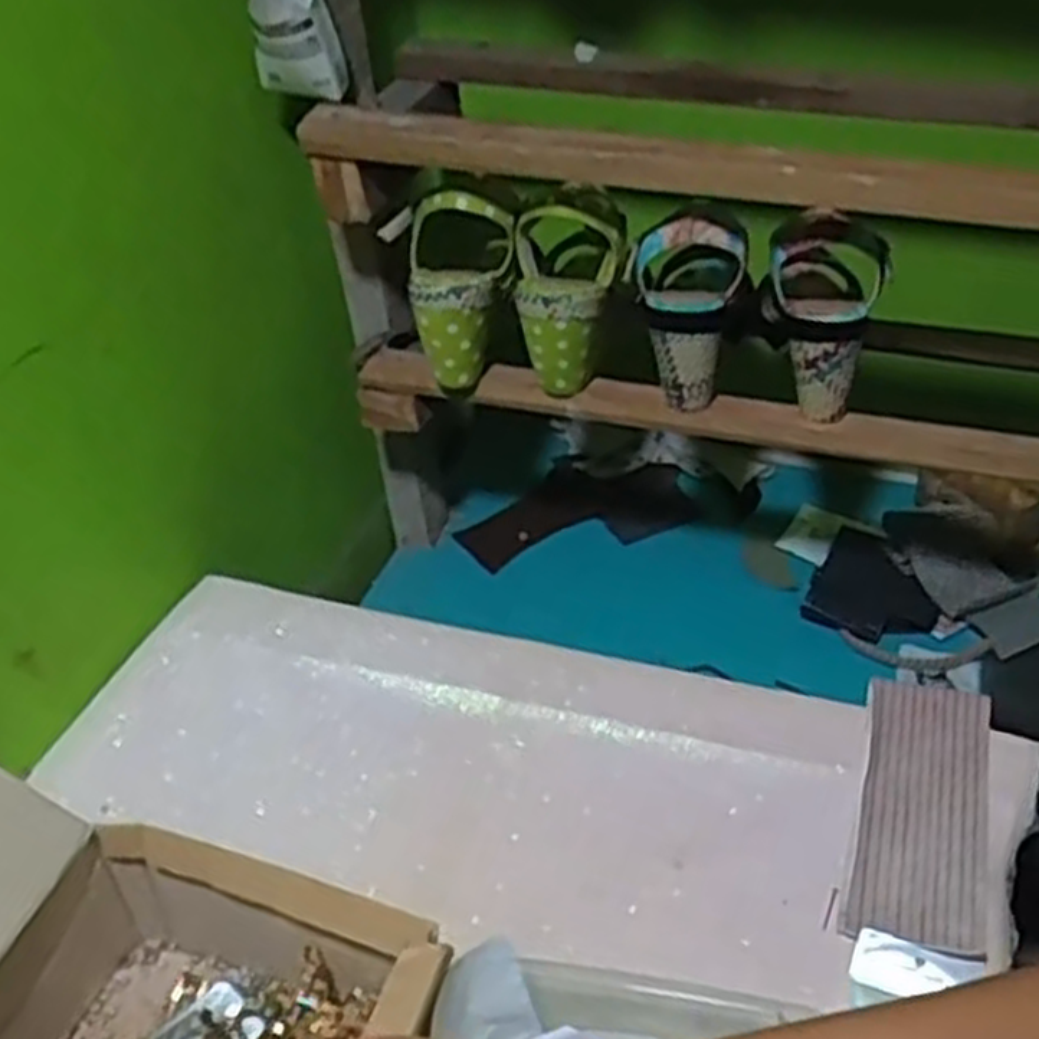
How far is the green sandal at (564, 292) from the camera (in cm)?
82.6
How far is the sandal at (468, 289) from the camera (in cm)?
82.0
